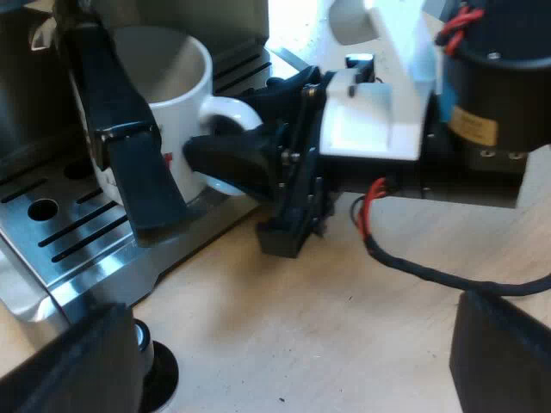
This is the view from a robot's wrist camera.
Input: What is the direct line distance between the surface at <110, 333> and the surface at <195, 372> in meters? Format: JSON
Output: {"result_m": 0.264}
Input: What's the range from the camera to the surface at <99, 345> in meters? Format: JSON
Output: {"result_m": 0.096}
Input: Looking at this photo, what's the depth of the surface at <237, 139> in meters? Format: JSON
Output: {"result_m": 0.295}
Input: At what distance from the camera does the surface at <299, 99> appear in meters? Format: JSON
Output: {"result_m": 0.294}
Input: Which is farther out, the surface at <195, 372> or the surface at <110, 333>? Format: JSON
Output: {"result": "surface at <195, 372>"}
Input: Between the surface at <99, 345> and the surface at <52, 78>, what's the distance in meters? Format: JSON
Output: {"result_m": 0.312}
